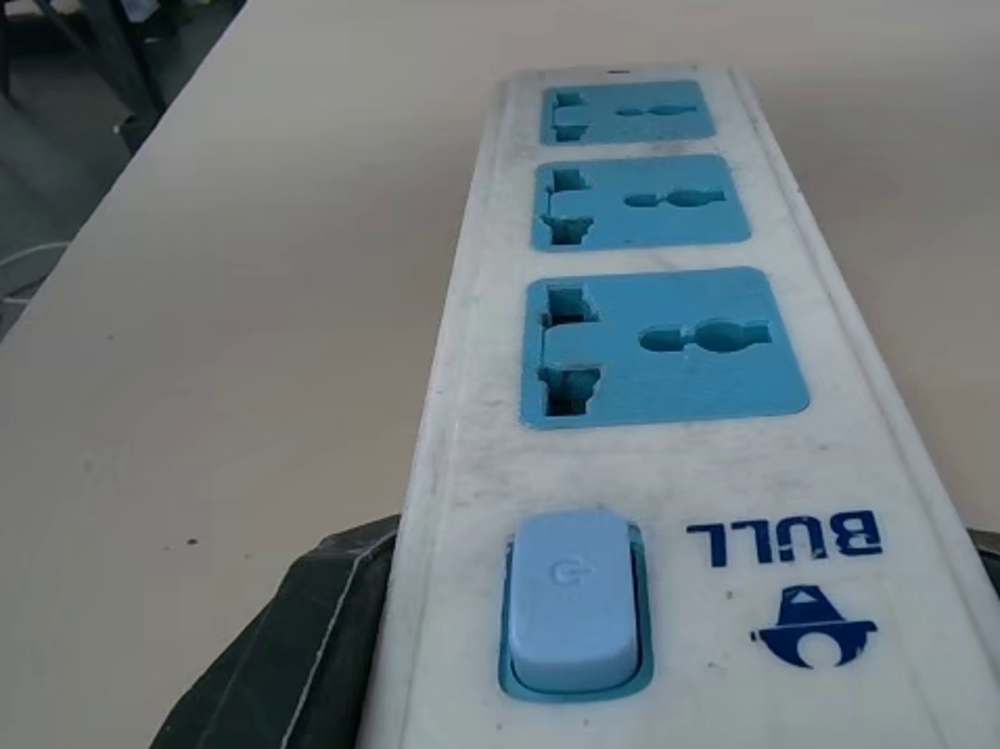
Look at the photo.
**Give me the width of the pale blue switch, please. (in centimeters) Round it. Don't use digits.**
one centimetre

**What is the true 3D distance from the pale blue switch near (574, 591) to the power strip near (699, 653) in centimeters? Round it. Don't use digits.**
one centimetre

